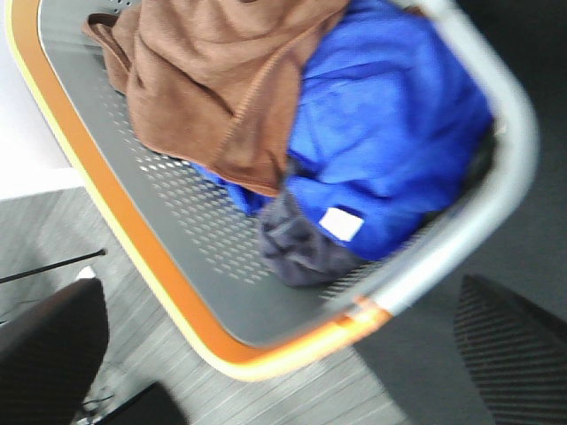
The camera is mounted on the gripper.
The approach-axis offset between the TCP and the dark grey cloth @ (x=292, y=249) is 0.242 m.
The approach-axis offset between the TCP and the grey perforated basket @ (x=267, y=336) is 0.155 m.
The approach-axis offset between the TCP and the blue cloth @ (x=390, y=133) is 0.208 m.
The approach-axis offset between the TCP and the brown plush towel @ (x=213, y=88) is 0.298 m.
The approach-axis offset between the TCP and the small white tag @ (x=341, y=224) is 0.225 m.
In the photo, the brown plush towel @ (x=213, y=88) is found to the left of the gripper.
